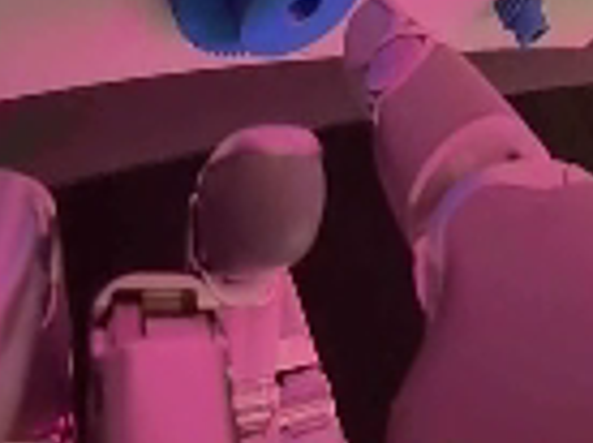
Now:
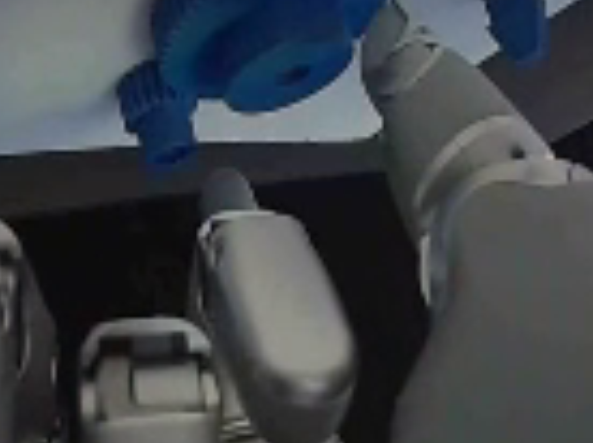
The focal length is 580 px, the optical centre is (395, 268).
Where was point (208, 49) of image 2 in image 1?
moved
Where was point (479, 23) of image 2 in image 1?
out of view
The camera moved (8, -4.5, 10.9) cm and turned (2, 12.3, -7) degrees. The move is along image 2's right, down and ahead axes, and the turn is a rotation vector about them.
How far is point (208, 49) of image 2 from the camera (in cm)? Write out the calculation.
Same point in image 1: it moved, so can't triangulate
Estimated depth ≈ 12.4 cm
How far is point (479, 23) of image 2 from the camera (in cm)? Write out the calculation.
Same point in image 1: out of view, so can't triangulate
Estimated depth ≈ 21.9 cm
